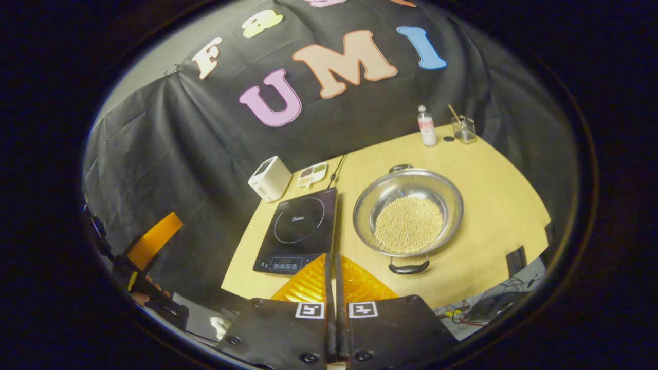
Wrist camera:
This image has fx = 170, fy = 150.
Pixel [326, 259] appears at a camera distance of 12 centimeters.
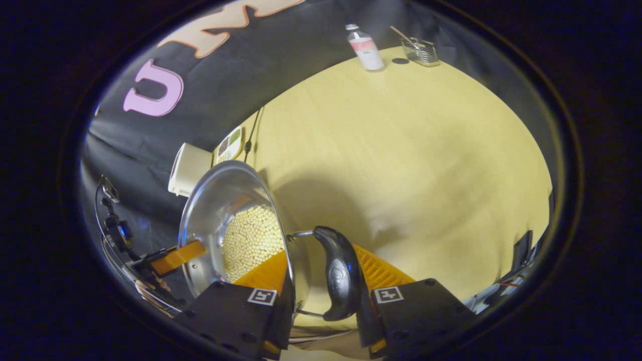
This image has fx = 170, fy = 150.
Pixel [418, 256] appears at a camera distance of 19 centimeters.
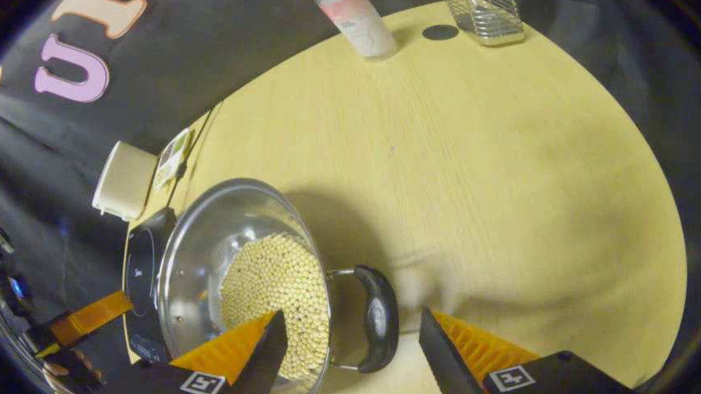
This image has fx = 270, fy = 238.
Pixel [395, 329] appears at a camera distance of 13 centimeters.
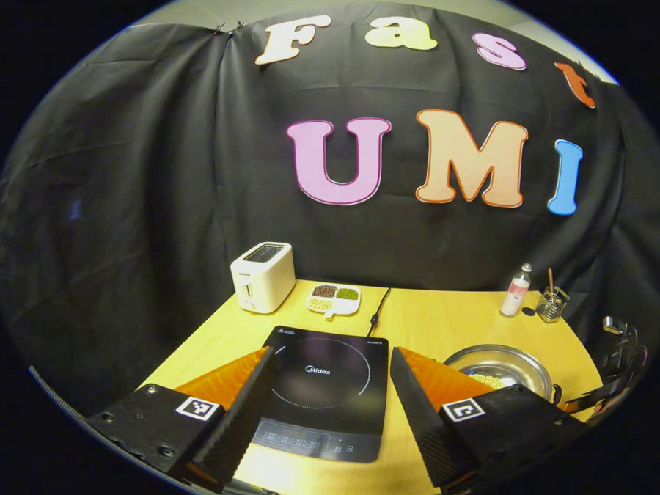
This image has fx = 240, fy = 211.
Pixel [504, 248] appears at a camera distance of 60 centimeters.
